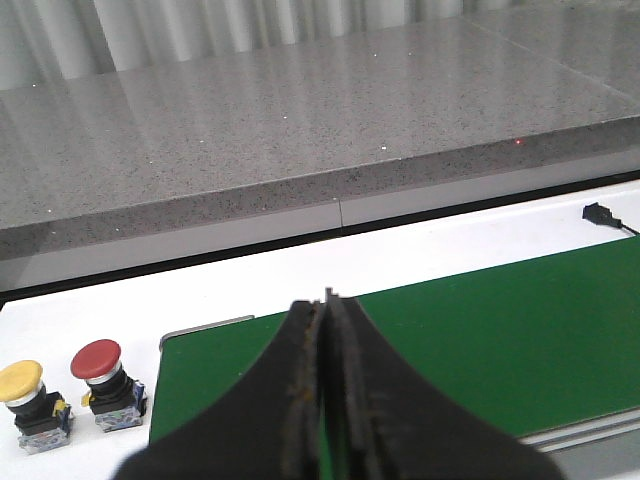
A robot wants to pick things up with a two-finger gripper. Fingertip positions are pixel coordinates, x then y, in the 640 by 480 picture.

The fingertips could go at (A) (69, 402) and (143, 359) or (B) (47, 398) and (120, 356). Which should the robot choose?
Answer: A

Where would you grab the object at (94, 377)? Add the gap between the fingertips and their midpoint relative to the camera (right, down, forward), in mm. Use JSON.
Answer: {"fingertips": [[70, 402], [142, 358]], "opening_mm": 61, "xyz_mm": [-177, 134, 409]}

